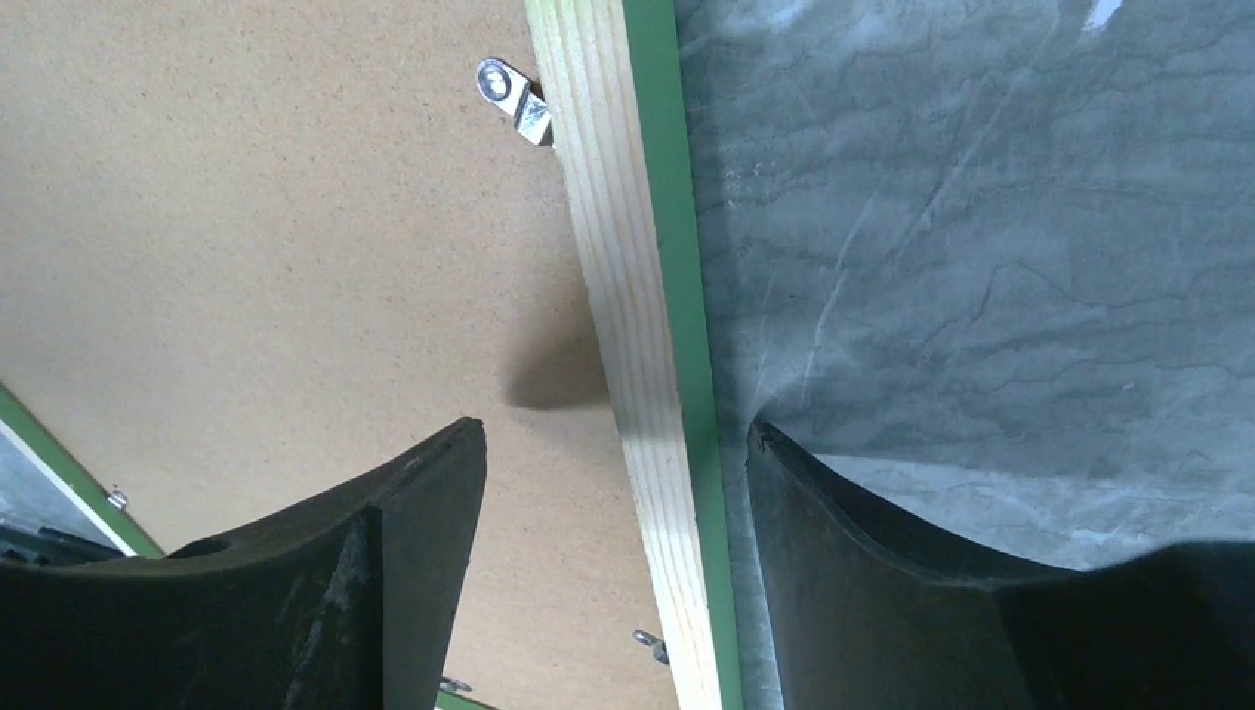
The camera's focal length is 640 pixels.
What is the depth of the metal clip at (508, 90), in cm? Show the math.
Physical size ≈ 1.8 cm
Edges: (480, 62), (551, 133)
Size in pixels = √((551 - 480)² + (133 - 62)²) = 100 px
Distance = focal length · physical size / size in pixels = 640 · 1.8 / 100 = 11.5 cm
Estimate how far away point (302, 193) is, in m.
0.151
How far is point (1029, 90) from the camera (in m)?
0.092
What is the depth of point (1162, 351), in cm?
10.7
